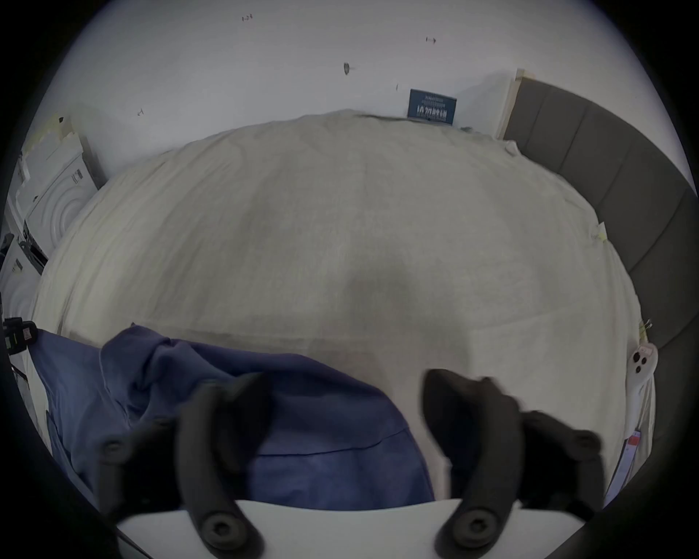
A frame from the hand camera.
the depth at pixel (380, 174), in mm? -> Approx. 249 millimetres.
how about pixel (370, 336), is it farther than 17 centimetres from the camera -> No.
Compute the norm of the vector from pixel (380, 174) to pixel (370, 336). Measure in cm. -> Approx. 21.3 centimetres.
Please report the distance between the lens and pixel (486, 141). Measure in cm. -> Approx. 42.1 centimetres.
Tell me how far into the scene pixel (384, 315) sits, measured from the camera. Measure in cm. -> Approx. 14.3 centimetres.
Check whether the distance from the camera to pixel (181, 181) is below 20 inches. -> Yes.
